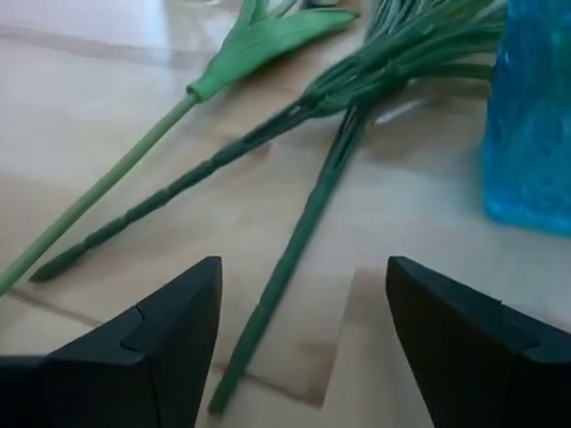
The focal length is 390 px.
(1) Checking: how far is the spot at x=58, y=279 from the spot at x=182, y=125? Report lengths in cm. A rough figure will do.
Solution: 8
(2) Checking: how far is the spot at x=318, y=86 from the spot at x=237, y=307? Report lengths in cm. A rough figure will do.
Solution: 9
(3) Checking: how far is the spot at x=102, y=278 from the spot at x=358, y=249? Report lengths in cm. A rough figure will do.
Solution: 9
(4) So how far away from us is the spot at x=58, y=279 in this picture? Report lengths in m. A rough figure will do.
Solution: 0.13
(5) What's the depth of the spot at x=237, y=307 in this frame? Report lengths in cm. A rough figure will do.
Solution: 13
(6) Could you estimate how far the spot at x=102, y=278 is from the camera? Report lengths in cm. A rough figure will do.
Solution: 13
